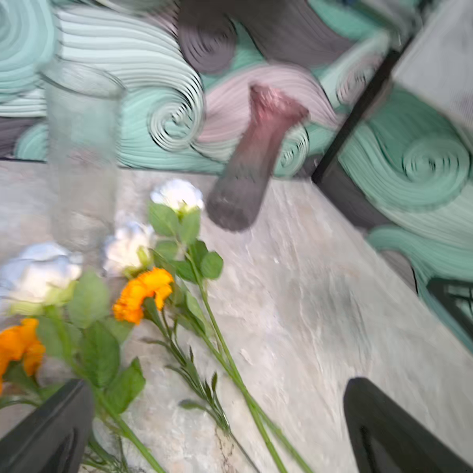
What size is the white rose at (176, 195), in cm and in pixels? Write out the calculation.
Real size: about 8.5 cm
Opposite edges: (150, 195), (202, 195)
Size in pixels = 202 - 150 = 52 px
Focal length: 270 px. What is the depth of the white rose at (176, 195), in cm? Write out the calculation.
Depth = focal length * real size / size in pixels = 270 * 8.5 / 52 = 44.1 cm
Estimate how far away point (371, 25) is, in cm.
57.9
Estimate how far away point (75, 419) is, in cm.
8.2
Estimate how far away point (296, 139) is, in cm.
71.4
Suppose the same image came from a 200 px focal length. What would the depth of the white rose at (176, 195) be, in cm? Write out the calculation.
Depth = focal length * real size / size in pixels = 200 * 8.5 / 52 = 32.7 cm
